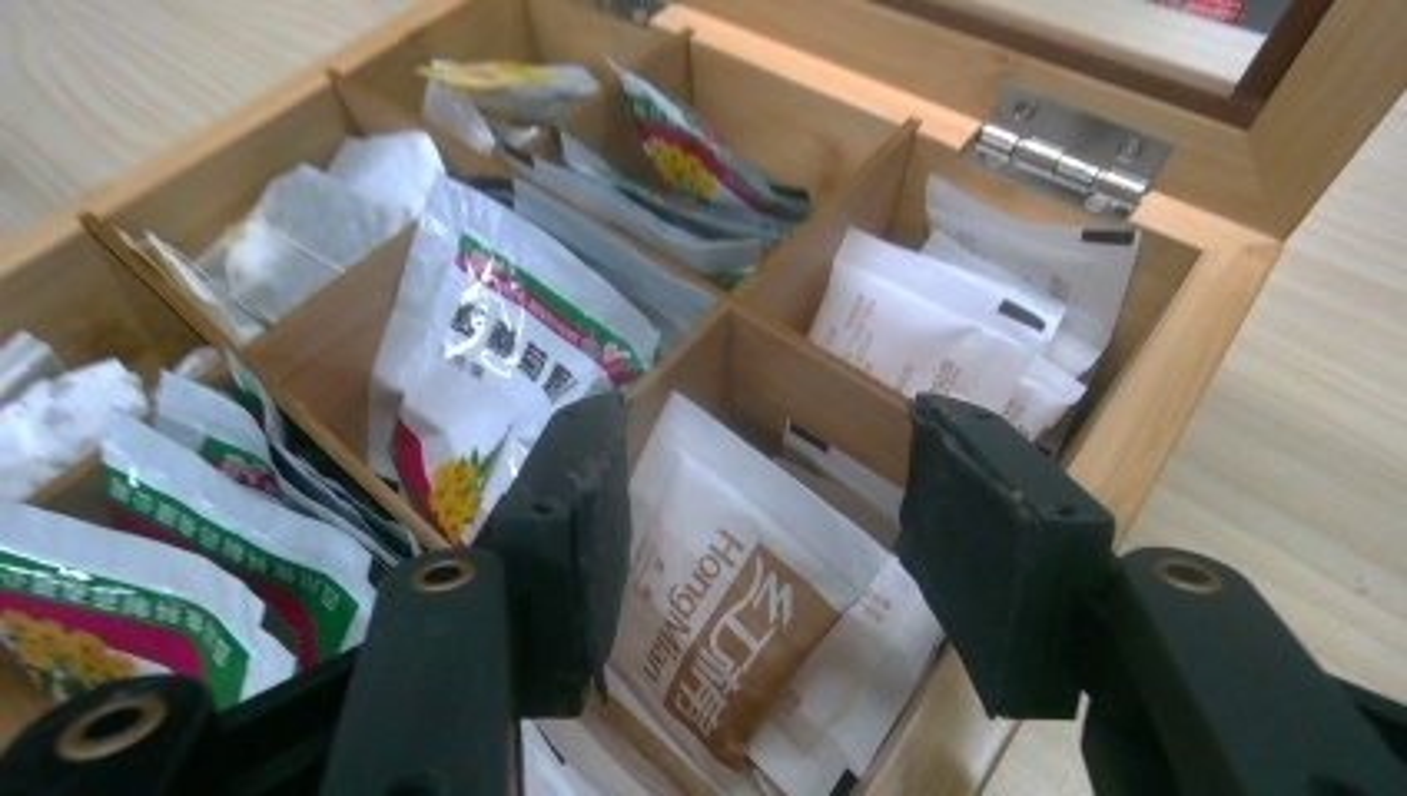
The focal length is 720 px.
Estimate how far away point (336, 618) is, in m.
0.124
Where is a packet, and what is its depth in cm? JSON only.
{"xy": [121, 605], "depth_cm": 12.1}
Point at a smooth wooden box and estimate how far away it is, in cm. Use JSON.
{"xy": [847, 124], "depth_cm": 17.9}
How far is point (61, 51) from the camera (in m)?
0.349
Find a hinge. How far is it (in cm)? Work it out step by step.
Pixel: (1086, 157)
Edge pixels: (989, 117), (1145, 184)
Span in the image = sqrt((1145 - 989)^2 + (184 - 117)^2) = 170 px
Real span ≈ 3.7 cm
Distance from the camera = focal length * real span / span in the image = 720 * 3.7 / 170 = 15.7 cm
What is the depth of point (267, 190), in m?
0.187
